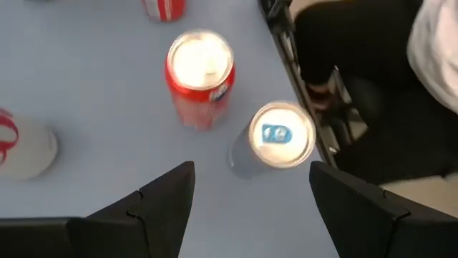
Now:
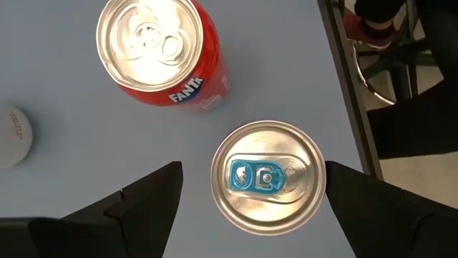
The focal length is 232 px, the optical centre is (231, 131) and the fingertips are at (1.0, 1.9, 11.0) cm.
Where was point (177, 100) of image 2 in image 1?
[211, 99]
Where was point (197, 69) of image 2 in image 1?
[226, 80]
